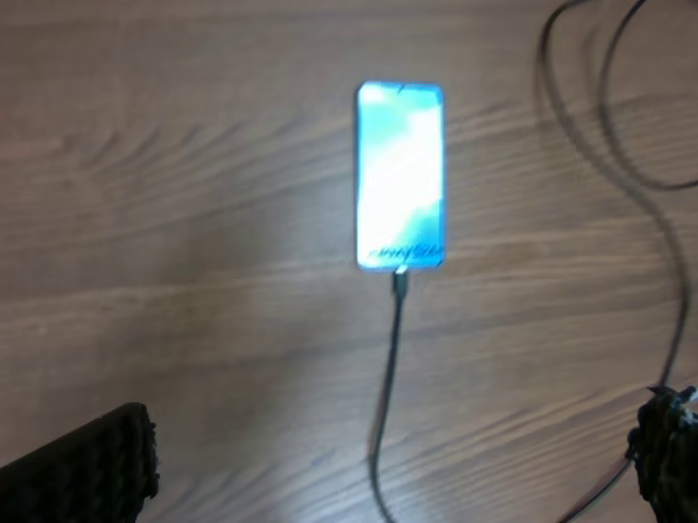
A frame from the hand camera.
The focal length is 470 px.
the spot at (650, 25) further than 20 centimetres from cam yep
Measured from the camera, is the spot at (16, 494) farther than the spot at (143, 324)? nope
does the spot at (460, 323) exceed 80 centimetres in distance from the camera nope
